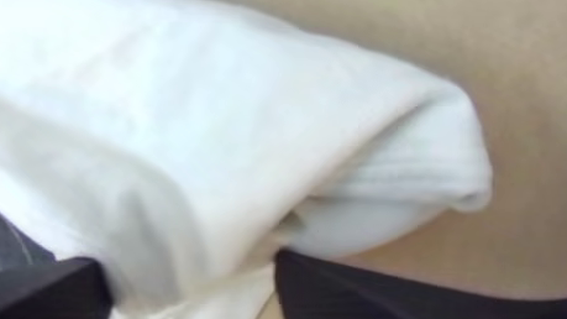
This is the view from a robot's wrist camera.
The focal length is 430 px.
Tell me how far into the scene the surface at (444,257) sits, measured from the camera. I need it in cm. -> 13.7
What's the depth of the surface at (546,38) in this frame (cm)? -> 13.0
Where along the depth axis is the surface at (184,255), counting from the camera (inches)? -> 3.8
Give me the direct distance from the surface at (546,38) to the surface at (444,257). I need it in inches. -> 3.4
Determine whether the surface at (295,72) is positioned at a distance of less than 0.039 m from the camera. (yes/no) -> No
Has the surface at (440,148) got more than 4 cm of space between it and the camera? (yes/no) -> Yes
